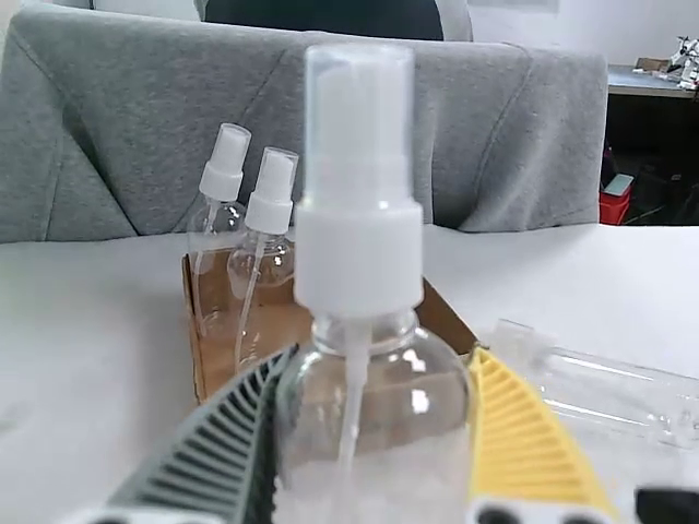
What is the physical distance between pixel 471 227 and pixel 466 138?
0.323 ft

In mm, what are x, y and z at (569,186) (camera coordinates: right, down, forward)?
(236, -84, 537)

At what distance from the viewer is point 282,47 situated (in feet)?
1.43

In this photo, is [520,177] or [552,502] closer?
[552,502]

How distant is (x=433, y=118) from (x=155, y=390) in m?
0.34

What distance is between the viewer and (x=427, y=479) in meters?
0.09

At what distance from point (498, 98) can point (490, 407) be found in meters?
0.44

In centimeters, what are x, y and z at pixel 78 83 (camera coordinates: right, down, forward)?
(-22.2, -14.7, 40.2)

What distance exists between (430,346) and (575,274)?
409 mm

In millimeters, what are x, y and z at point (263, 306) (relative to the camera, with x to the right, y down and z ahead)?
(-70, 34, 395)

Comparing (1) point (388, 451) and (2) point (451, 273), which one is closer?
(1) point (388, 451)

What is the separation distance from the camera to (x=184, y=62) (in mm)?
426

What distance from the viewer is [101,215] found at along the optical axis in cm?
47.4

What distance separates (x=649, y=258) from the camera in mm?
485

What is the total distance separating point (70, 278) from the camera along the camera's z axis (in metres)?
0.45

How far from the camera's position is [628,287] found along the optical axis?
43.5 centimetres

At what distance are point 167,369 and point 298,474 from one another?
0.29 m

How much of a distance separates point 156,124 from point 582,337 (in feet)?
1.32

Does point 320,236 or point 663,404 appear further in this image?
point 663,404

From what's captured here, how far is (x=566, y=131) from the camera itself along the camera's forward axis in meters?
0.50

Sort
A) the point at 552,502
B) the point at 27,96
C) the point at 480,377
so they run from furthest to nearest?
the point at 27,96 → the point at 480,377 → the point at 552,502

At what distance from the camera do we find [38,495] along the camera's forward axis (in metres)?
0.27

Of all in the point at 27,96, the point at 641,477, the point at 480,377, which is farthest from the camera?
the point at 27,96
